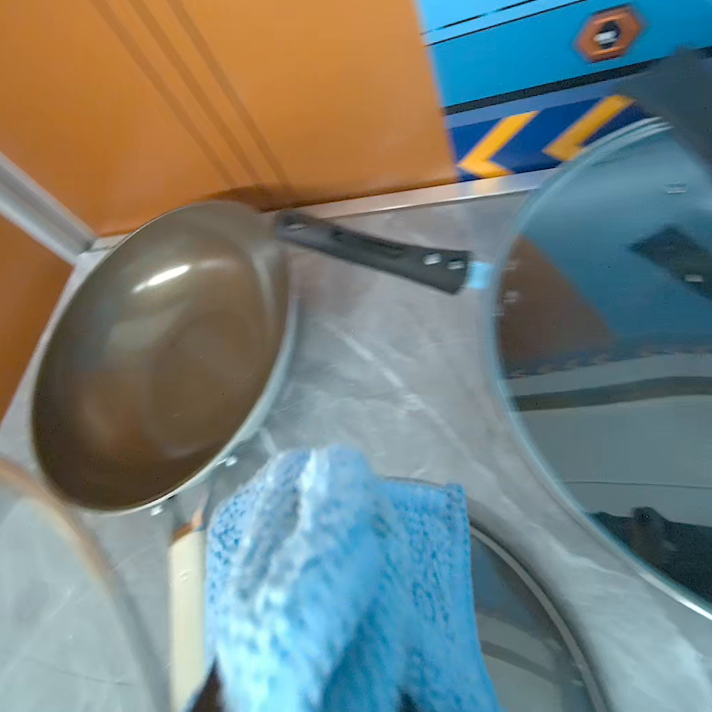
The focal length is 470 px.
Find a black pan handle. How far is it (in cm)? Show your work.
Pixel: (432, 267)
Endpoints: (274, 228), (467, 274)
Apparent size = √((467 − 274)² + (274 − 228)²) = 198 px
True size ≈ 16.2 cm
Depth = focal length × true size ÷ apparent size = 470 × 16.2 ÷ 198 = 38.5 cm
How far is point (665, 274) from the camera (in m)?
0.34
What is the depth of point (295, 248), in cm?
55.8
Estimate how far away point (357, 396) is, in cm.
43.2
